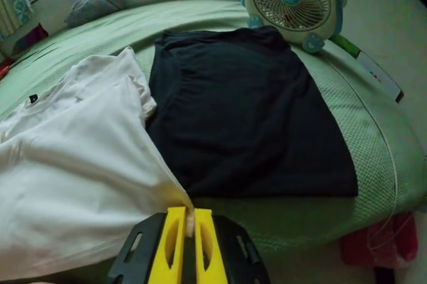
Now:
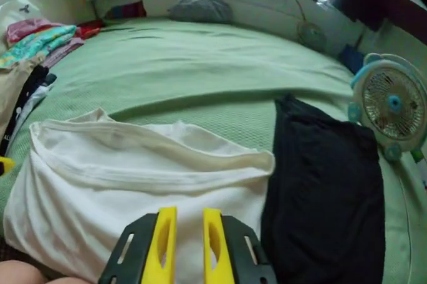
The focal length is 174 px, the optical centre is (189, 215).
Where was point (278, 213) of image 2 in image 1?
[154, 123]
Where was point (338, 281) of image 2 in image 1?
[276, 171]
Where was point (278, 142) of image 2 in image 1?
[154, 71]
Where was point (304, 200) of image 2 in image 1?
[190, 103]
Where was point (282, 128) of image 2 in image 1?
[159, 58]
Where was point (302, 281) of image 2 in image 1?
[211, 182]
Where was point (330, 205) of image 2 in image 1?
[230, 97]
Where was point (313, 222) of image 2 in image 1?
[208, 117]
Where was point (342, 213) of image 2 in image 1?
[252, 100]
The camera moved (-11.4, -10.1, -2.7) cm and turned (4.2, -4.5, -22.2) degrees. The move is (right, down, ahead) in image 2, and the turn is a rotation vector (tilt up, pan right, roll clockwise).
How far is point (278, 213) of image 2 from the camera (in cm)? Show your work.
In image 1: (154, 123)
Lens distortion: too large to triangulate
Estimated depth: about 23.2 cm
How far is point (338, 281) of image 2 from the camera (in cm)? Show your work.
In image 1: (276, 171)
Lens distortion: too large to triangulate
Estimated depth: about 20.8 cm
